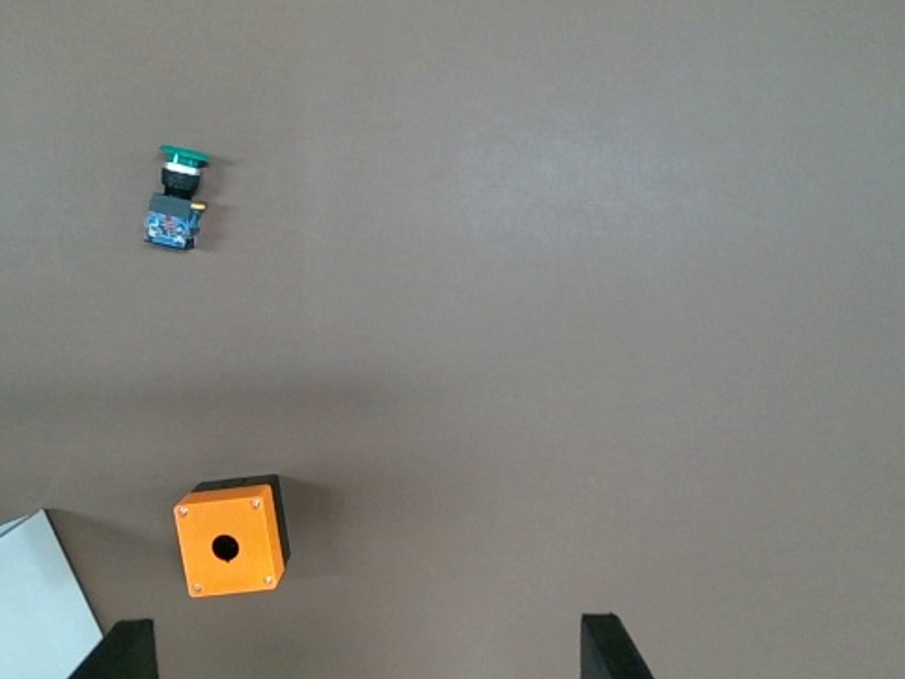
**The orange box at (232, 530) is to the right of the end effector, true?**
no

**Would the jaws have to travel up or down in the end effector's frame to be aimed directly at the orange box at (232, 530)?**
down

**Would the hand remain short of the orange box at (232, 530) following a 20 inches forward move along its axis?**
no

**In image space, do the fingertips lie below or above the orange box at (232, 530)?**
below

